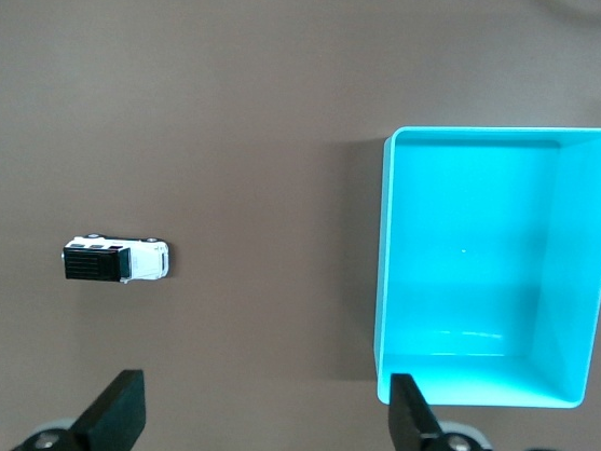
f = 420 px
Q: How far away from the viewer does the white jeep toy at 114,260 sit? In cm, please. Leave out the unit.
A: 51.7
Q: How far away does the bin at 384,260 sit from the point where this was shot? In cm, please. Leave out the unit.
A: 48.0
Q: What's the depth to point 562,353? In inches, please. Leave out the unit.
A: 20.5
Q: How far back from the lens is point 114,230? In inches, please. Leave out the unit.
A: 22.2
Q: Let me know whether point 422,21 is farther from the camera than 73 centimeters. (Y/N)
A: N
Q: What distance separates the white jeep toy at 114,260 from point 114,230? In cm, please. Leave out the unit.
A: 6.3
